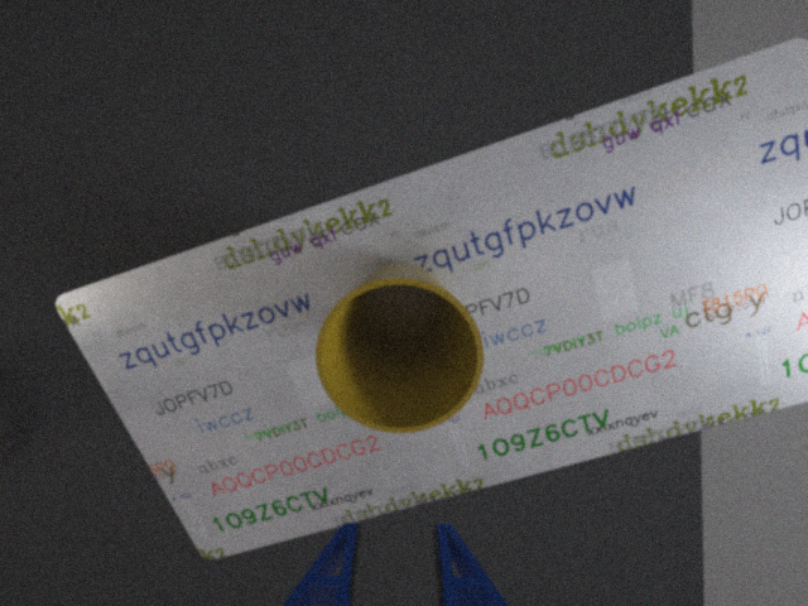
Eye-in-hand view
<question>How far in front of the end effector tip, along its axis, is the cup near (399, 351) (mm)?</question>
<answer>~172 mm</answer>
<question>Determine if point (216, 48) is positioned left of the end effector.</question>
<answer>yes</answer>
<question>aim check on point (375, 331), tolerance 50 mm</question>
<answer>yes</answer>
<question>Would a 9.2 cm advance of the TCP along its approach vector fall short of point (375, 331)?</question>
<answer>yes</answer>
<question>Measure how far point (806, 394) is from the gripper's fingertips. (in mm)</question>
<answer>~349 mm</answer>
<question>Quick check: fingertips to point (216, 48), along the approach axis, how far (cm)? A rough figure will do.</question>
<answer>~19 cm</answer>
